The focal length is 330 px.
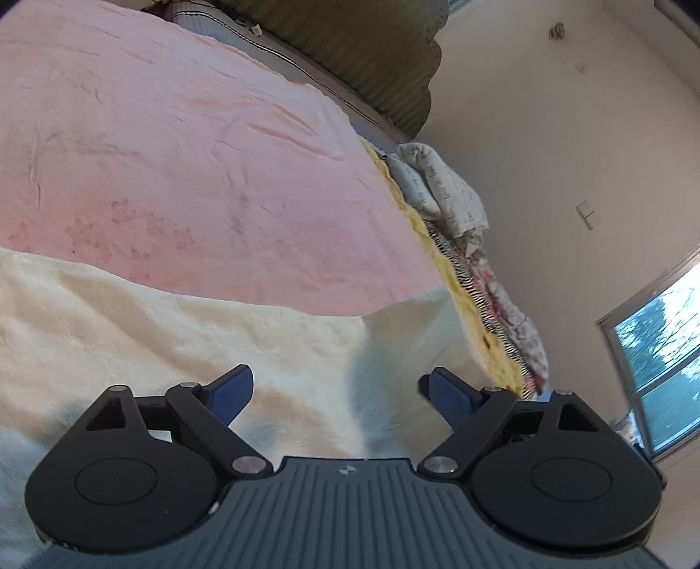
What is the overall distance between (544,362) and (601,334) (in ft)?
3.301

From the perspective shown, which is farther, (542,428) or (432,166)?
(432,166)

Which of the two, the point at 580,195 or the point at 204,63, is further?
the point at 580,195

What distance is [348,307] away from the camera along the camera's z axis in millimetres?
328

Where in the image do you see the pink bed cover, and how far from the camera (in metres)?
[175, 153], 0.248 metres

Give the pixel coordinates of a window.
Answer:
(665,333)

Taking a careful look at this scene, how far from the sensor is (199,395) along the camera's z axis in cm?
9.7

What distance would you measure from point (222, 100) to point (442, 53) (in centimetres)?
170.5

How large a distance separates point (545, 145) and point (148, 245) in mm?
2127

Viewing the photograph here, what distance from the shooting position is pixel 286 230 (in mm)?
317

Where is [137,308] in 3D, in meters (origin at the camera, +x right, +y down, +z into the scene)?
(-0.113, 0.008, 0.152)

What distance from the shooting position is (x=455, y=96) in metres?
1.802

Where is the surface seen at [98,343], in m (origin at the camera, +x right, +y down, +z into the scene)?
(-0.123, 0.024, 0.127)

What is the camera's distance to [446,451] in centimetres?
6.6

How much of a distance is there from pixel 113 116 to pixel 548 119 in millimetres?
2202

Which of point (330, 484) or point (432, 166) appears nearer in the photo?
point (330, 484)

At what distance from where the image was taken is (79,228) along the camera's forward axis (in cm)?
15.0

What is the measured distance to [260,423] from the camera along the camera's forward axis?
0.595 ft

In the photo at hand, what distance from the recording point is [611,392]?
1.403 m

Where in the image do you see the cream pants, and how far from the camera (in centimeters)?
[145,342], 14.9 centimeters
